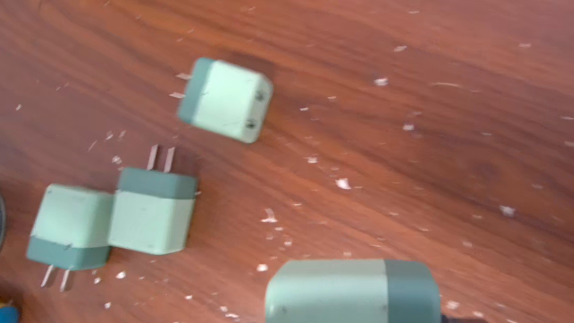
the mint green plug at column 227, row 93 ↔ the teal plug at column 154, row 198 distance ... 79 millimetres
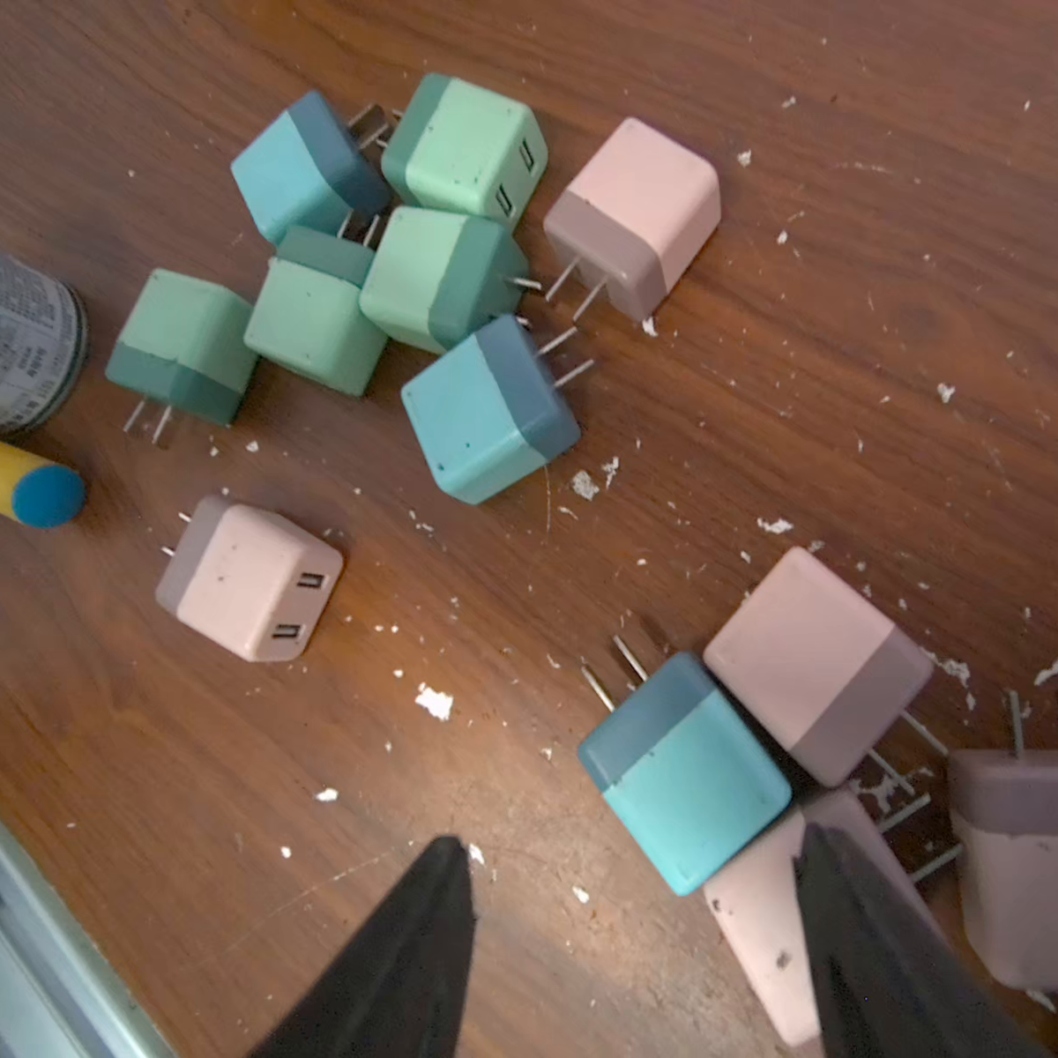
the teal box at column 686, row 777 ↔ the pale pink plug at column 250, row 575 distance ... 162 millimetres
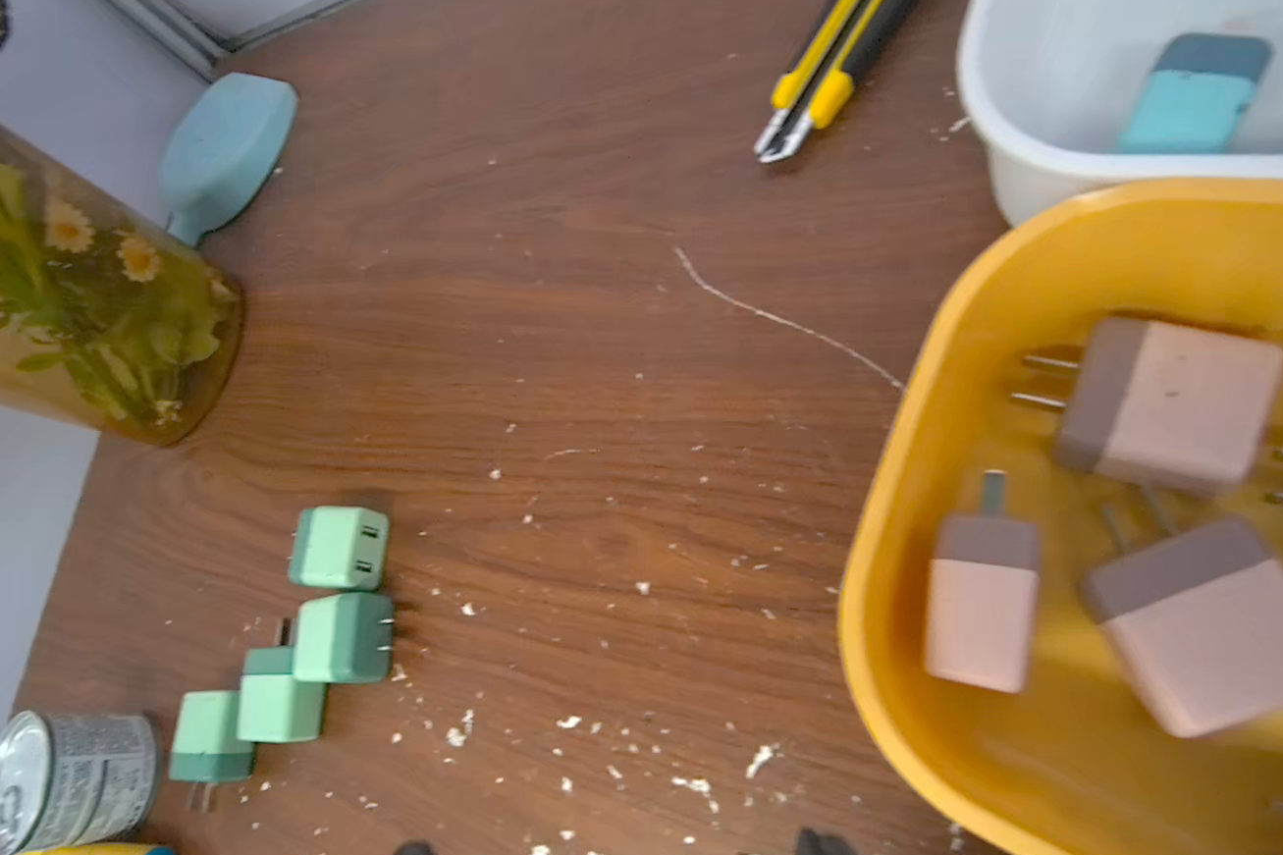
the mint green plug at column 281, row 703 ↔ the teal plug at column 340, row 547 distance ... 84 millimetres
